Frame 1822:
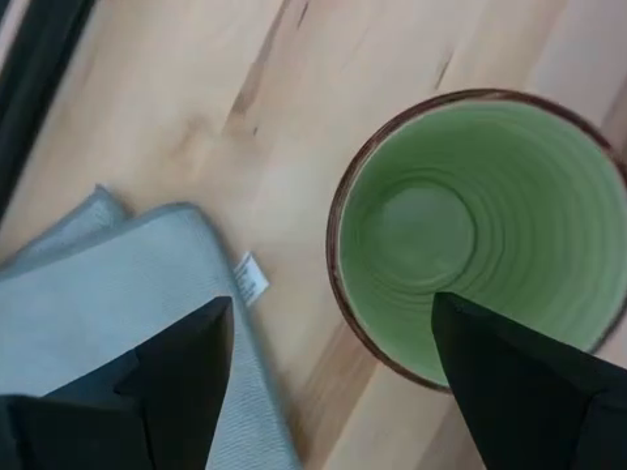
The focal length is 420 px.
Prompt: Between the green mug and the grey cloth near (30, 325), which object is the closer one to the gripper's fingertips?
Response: The green mug

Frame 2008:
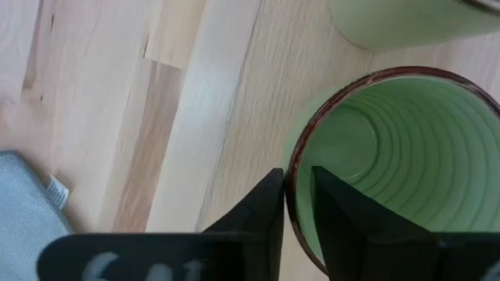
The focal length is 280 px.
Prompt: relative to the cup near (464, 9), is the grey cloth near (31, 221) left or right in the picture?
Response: Left

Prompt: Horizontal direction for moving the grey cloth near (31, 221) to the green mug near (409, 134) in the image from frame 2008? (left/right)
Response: Right

